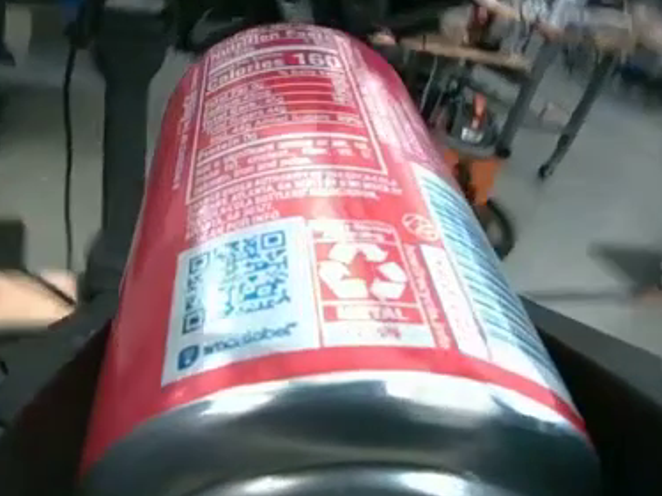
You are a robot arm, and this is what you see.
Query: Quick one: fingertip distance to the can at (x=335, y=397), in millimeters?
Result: 50
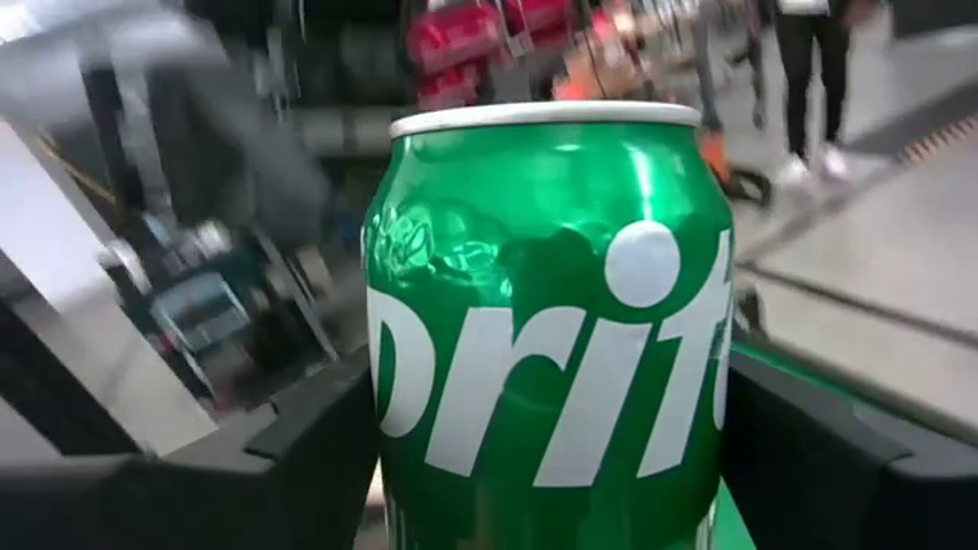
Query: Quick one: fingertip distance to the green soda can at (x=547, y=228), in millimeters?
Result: 50
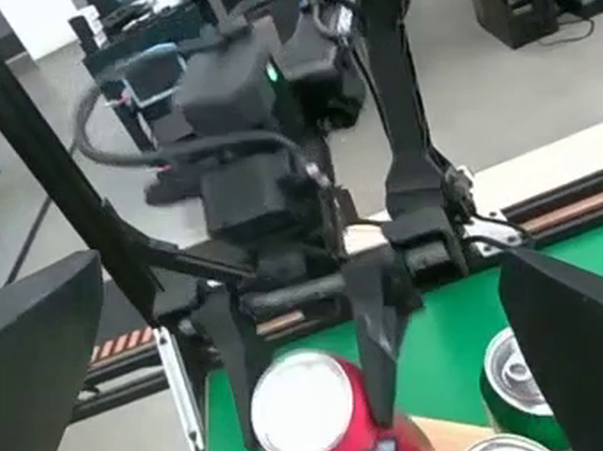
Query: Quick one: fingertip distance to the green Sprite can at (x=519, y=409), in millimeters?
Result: 238
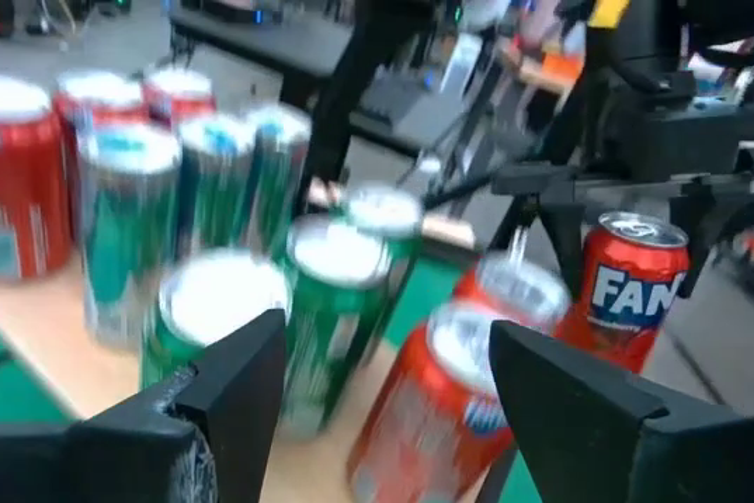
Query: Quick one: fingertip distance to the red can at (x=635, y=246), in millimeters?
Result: 253
